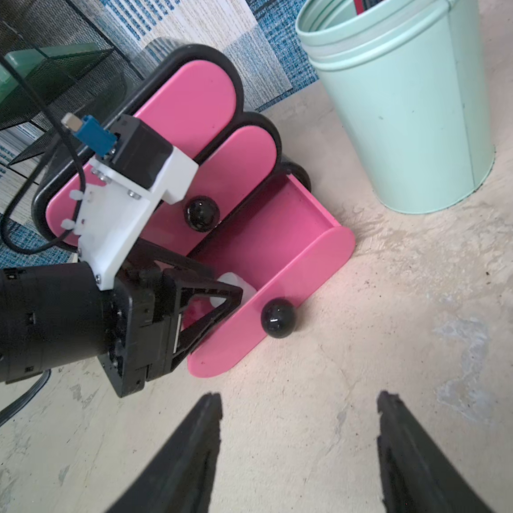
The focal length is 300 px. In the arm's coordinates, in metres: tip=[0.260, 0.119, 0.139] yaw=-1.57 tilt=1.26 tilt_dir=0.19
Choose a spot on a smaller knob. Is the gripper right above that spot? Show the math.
Smaller knob: pixel (200, 210)
Going straight down, the gripper lands at: (411, 472)
Error right in the image ≈ -0.113 m
Error up in the image ≈ 0.171 m
Image right, in the arm's axes = (cos(yaw), sin(yaw)) = (cos(-1.57), sin(-1.57)) = (0.001, -1.000)
Image up, in the arm's axes = (-sin(yaw), cos(yaw)) = (1.000, 0.001)
Move = error right × image right + error up × image up = -0.113 × (0.001, -1.000) + 0.171 × (1.000, 0.001) = (0.171, 0.113) m
New position = tip + move = (0.260, 0.119) + (0.171, 0.113) = (0.431, 0.232) m
Distance to move = √(0.171² + 0.113²) = 0.205 m
Lined up (within 0.02 m)? 0.205 ≥ 0.02, so no
